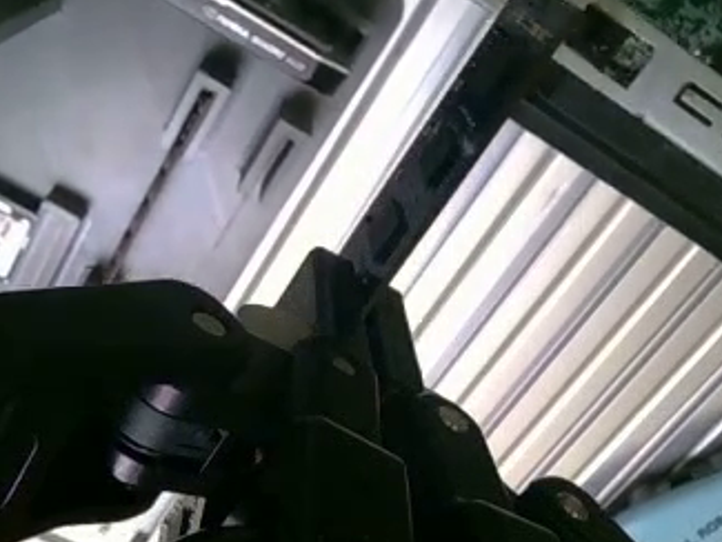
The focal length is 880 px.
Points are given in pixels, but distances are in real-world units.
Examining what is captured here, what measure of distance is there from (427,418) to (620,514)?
13.98 inches

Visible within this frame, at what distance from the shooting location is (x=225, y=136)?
366 mm

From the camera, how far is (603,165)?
0.789 ft

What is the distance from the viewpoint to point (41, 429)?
88mm

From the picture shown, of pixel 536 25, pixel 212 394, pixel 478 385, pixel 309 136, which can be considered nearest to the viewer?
pixel 212 394

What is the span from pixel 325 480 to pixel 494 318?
335 mm

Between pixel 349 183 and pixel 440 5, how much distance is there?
0.081 metres

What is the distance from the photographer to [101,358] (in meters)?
0.093

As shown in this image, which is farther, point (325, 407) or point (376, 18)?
point (376, 18)

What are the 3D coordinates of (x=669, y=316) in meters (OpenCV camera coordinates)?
(0.144, 0.022, 0.418)

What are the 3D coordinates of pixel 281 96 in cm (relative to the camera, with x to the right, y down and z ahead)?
(-3.3, -7.0, 35.9)

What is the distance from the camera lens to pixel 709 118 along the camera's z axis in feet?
0.660

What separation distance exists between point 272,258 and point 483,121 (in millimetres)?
264

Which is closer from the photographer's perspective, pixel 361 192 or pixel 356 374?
pixel 356 374

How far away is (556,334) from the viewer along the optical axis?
421 millimetres

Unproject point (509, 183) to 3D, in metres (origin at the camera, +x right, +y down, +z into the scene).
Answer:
(0.064, -0.037, 0.388)

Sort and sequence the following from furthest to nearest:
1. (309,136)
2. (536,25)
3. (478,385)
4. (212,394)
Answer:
(478,385)
(309,136)
(536,25)
(212,394)

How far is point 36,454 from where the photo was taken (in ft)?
0.295

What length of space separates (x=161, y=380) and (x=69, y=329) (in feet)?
0.039

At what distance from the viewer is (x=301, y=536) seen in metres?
0.078

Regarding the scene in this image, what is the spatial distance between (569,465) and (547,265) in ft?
0.380

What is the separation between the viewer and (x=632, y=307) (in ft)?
1.365

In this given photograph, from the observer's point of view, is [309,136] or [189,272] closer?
[309,136]
